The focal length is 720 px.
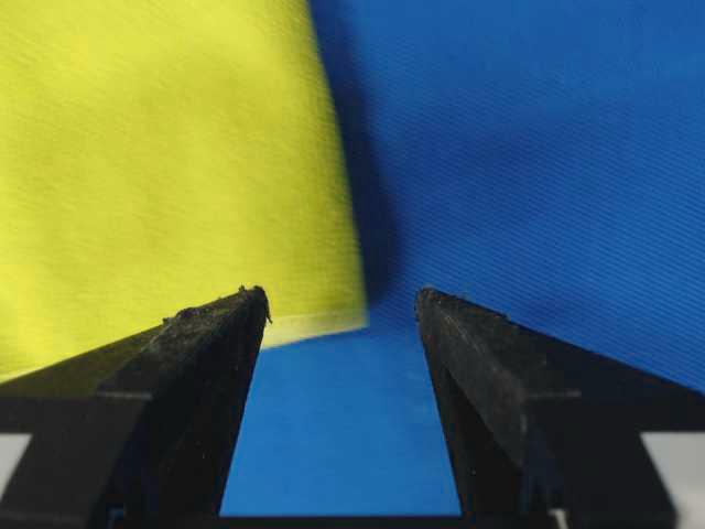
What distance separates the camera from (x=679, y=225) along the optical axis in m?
0.200

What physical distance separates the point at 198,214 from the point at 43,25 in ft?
0.256

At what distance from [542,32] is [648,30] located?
2.9cm

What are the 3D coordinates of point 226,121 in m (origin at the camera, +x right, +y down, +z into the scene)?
(-0.035, -0.043, 0.204)

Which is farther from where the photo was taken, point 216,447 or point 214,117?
point 214,117

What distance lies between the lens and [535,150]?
20.6 centimetres

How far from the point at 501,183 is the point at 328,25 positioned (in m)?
0.071

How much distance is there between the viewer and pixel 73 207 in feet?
0.690

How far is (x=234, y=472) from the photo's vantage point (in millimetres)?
221

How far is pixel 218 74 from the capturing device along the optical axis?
0.205 meters

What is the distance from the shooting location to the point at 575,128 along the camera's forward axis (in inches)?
8.08

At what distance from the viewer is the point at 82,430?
0.260 ft

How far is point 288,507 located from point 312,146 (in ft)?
0.356

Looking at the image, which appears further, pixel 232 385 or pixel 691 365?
pixel 691 365

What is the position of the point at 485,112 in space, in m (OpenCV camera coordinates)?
(0.040, -0.047, 0.209)

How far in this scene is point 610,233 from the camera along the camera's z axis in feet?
0.667

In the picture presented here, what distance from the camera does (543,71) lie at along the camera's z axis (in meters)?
0.207

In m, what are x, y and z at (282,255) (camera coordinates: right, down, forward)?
(-0.018, -0.005, 0.197)

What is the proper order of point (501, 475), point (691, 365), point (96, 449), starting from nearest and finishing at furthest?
point (96, 449) < point (501, 475) < point (691, 365)

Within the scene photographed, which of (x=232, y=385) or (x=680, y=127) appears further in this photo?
(x=680, y=127)

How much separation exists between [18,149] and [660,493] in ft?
0.653

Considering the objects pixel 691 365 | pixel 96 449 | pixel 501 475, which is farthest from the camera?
pixel 691 365

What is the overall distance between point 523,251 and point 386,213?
0.136ft
